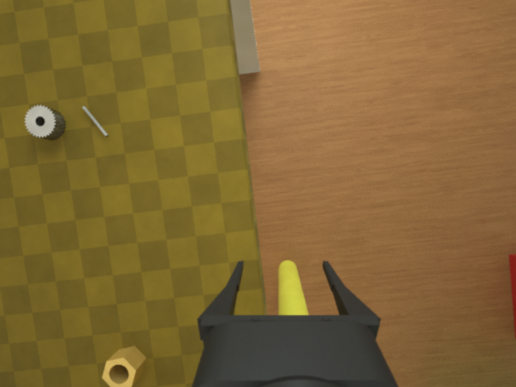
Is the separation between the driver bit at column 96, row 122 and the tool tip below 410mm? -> yes
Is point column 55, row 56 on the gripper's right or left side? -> left
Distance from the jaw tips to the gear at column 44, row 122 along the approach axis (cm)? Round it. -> approx. 10cm
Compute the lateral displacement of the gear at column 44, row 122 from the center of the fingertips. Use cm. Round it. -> 24cm to the left
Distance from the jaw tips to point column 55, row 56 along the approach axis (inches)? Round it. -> approx. 5in
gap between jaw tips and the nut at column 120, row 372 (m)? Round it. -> approx. 0.23m
